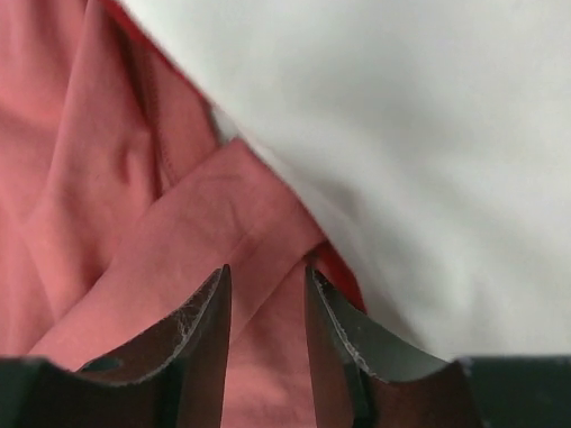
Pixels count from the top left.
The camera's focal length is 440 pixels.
If you stretched a string from the surface at x=272, y=38 straight to the surface at x=477, y=170, how long would it be? Reply in plain English.
I get 2.0 inches.
is the surface at x=269, y=293 behind the surface at x=458, y=17 depth-wise
(yes/no)
Yes.
Give the 3D distance separating the surface at x=458, y=17 and the surface at x=55, y=185. Reply in plain English.
It comes to 5.6 inches.
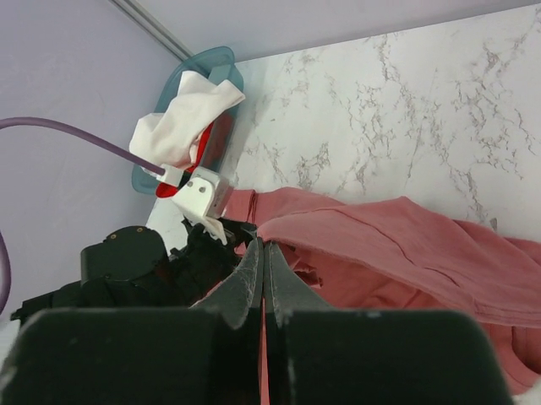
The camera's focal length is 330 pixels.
If you stretched a string from the surface at x=125, y=278 straight to the surface at x=112, y=137, how long would it be? Reply in plain English.
I get 24.1 inches.
is the surface at x=65, y=229 behind the surface at x=125, y=278 depth-wise
(yes/no)
Yes.
Give the 3D distance separating the surface at x=113, y=267 and the surface at x=429, y=232. Reply in plain English.
It comes to 12.5 inches.
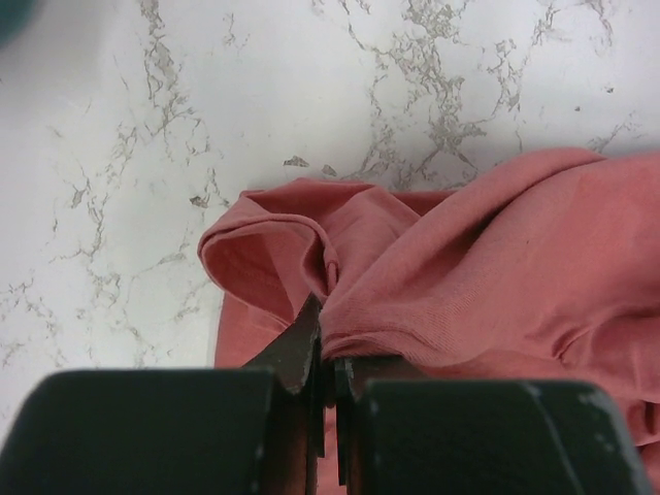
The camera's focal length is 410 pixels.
If you stretched a string from the surface at x=52, y=471 straight to the surface at x=537, y=393, how long would it be? Reply in plain English.
I get 1.5 inches.
is the surface at x=537, y=393 behind the surface at x=68, y=295 depth-wise
(yes/no)
No.
Give the 3D distance separating the surface at x=498, y=198 and the surface at x=339, y=168. Reply in plain English.
It comes to 4.0 inches.
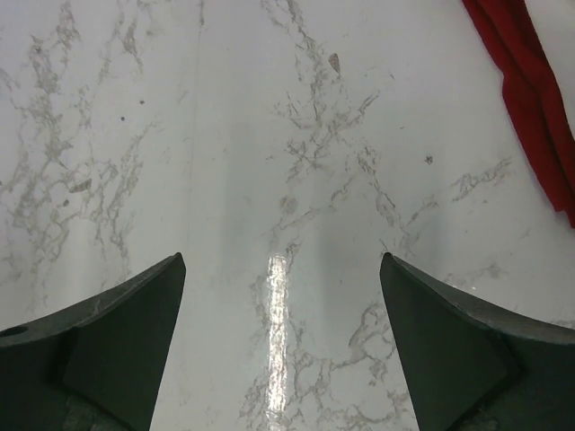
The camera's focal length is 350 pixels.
If you stretched a string from the surface at x=512, y=81 straight to the surface at x=515, y=180, how long would it be? Reply in plain English.
I get 2.3 inches.
is the surface at x=229, y=229 behind the surface at x=104, y=370 depth-wise
(yes/no)
Yes.
Give the 3D distance separating the surface at x=229, y=229 and the surface at x=404, y=112. Reply in plain English.
It comes to 5.7 inches.
